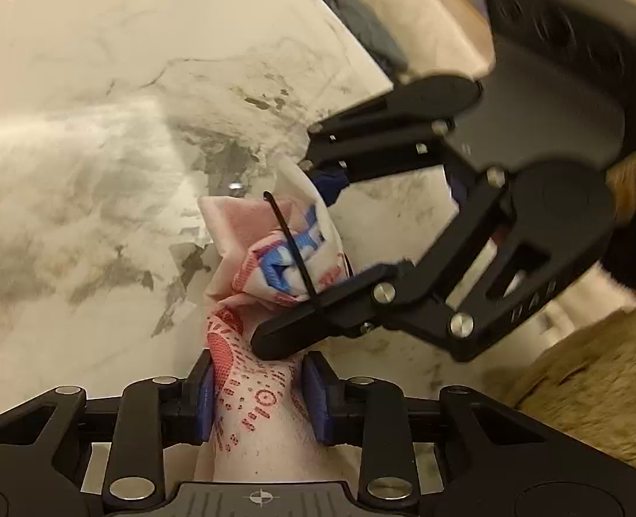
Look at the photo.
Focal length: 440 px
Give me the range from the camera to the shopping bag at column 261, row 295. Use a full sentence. The picture puts the shopping bag at column 261, row 295 at a depth of 5.7 inches.
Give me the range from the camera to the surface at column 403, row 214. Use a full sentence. The picture puts the surface at column 403, row 214 at a depth of 11.2 inches.
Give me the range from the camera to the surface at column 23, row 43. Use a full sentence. The picture puts the surface at column 23, row 43 at a depth of 7.0 inches.
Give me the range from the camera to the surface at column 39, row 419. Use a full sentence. The picture puts the surface at column 39, row 419 at a depth of 3.0 inches.
